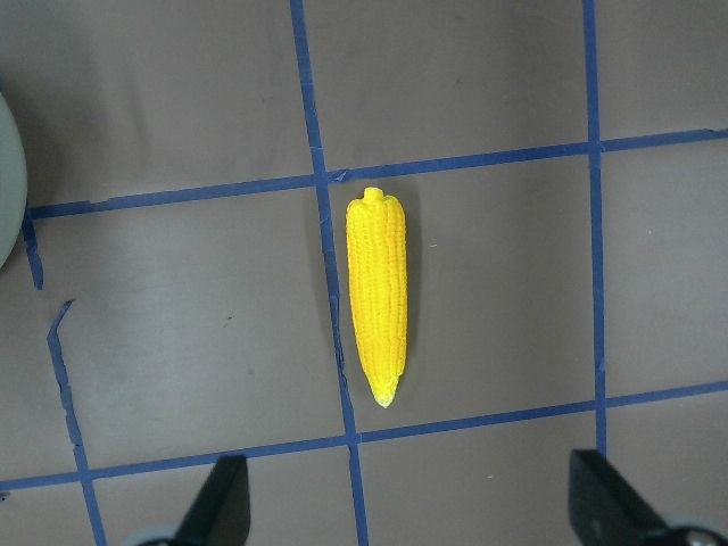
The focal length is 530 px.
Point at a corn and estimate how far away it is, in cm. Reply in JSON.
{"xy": [375, 216], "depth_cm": 41.0}
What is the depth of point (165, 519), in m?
0.496
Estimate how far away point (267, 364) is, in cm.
47.4
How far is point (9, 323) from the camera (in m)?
0.450
